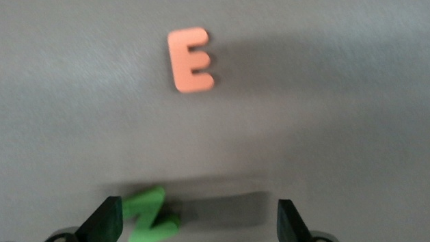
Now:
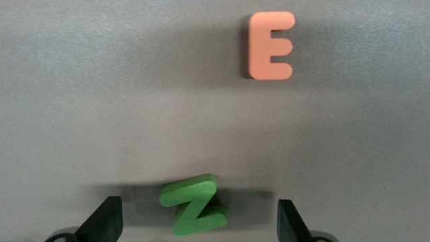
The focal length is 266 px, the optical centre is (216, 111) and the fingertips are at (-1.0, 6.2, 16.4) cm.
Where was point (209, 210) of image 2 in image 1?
[161, 221]
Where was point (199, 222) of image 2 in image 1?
[152, 233]
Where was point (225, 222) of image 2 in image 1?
[176, 232]
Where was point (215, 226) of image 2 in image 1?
[168, 236]
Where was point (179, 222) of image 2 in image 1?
[135, 234]
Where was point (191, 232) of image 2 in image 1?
out of view
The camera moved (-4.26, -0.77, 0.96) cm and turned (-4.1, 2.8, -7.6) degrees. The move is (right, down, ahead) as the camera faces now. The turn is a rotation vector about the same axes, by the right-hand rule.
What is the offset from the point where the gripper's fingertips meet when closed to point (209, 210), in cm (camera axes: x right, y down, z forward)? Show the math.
In image 1: (161, 221)
Lens distortion: small
Corrected for the turn = (161, 221) rotated by (4.1, -2.8, 7.6) degrees = (136, 192)
Parallax in x = 136 - 209 = -73 px
Pixels from centre = 136 - 216 = -80 px
Depth = (focal length * move right - pixels from centre * move ahead) / parallax = (266 * (-4.26) - (-80) * 0.96) / (-73) = (-1133.16 - (-76.8)) / (-73) = -1056.36 / (-73) = 14.5 cm
Right of the camera = (x - centre x) * depth / focal length = (209 - 216) * 14.5 / 266 = -0.4 cm
Down from the camera = (y - centre y) * depth / focal length = (210 - 111) * 14.5 / 266 = 5.4 cm
Offset = (right, down, depth) - fingertips = (-0.4, 5.4, 14.5) - (-1.0, 6.2, 16.4) = (0.6, -0.8, -1.9) cm
Between the fingers? yes
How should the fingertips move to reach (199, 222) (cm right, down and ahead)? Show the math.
In image 1: (152, 233)
Lens distortion: small
Corrected for the turn = (152, 233) rotated by (4.1, -2.8, 7.6) degrees = (126, 202)
Parallax in x = 126 - 199 = -73 px
Pixels from centre = 126 - 216 = -90 px
Depth = (focal length * move right - pixels from centre * move ahead) / parallax = (266 * (-4.26) - (-90) * 0.96) / (-73) = (-1133.16 - (-86.4)) / (-73) = -1046.76 / (-73) = 14.3 cm
Right of the camera = (x - centre x) * depth / focal length = (199 - 216) * 14.3 / 266 = -0.9 cm
Down from the camera = (y - centre y) * depth / focal length = (222 - 111) * 14.3 / 266 = 6.0 cm
Offset = (right, down, depth) - fingertips = (-0.9, 6.0, 14.3) - (-1.0, 6.2, 16.4) = (0.1, -0.2, -2.1) cm
Between the fingers? yes
